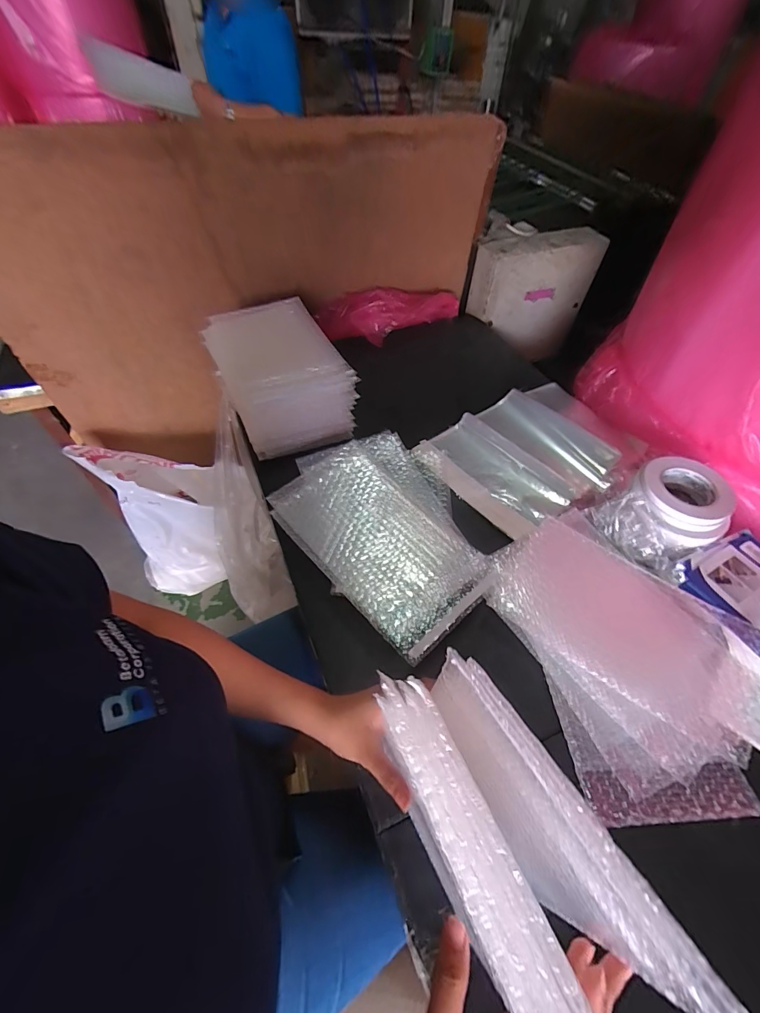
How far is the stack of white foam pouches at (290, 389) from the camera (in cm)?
76.1
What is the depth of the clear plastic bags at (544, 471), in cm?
75.5
